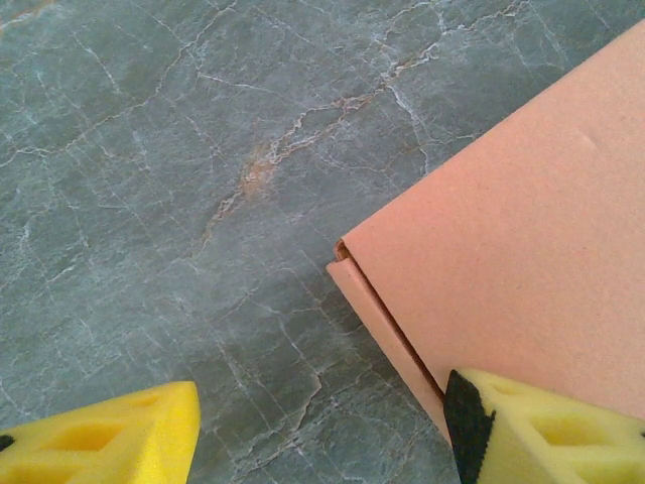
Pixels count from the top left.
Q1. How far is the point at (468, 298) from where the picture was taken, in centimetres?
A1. 10.0 cm

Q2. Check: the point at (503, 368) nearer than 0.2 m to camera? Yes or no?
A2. yes

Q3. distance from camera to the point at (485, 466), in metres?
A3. 0.075 m

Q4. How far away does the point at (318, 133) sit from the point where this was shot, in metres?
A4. 0.147 m

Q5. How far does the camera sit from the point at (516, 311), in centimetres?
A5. 9.9 cm

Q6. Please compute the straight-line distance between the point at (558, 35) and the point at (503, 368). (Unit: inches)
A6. 5.6 in

